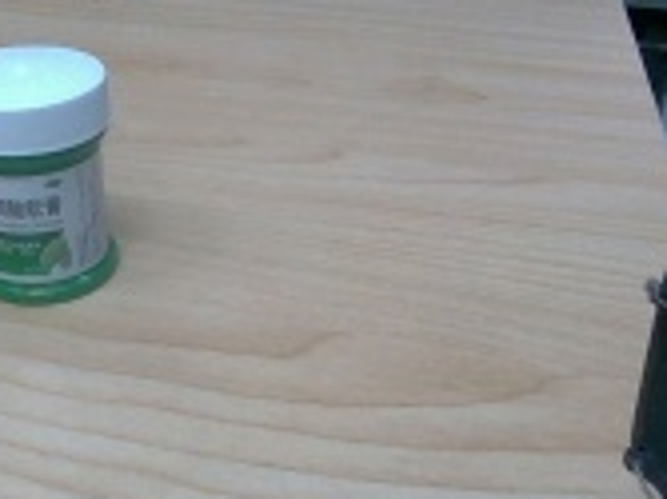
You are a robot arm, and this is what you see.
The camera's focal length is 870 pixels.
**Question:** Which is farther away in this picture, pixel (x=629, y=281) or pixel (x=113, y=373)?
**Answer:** pixel (x=629, y=281)

